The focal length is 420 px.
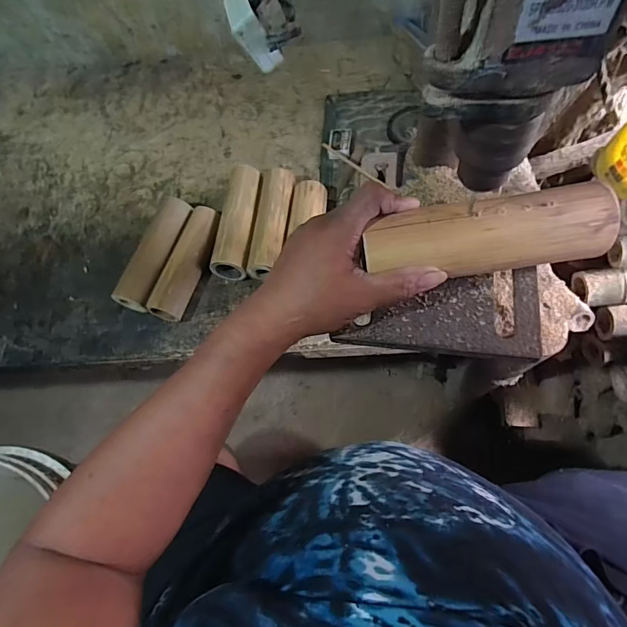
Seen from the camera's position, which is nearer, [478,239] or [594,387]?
[478,239]

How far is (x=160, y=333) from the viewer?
625 millimetres

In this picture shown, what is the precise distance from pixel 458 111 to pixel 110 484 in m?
0.314

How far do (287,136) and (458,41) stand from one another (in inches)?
25.26

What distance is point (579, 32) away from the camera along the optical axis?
16.2 centimetres

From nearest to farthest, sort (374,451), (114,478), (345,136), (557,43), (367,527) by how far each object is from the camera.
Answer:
(557,43) → (114,478) → (367,527) → (374,451) → (345,136)

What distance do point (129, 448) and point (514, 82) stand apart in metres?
0.314

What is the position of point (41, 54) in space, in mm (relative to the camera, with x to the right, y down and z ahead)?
(-589, -561, 908)

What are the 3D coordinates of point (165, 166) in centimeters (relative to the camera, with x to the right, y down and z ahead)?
(-26.8, -26.6, 76.0)

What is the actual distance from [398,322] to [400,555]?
0.175 m

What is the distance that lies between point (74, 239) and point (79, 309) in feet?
0.444

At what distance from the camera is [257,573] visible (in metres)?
0.334

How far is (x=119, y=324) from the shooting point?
0.648 m

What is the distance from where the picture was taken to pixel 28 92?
2.898 ft

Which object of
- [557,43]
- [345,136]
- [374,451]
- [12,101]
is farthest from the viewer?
[12,101]

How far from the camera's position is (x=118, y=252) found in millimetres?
696

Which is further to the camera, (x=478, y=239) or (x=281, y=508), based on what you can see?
(x=281, y=508)

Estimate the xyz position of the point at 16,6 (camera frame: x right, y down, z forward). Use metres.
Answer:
(-0.582, -0.602, 0.822)

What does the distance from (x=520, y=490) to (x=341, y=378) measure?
569mm

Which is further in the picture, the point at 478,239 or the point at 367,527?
the point at 367,527

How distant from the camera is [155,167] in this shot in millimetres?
760

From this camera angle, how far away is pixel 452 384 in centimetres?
103.7

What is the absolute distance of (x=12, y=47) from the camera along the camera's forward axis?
884mm
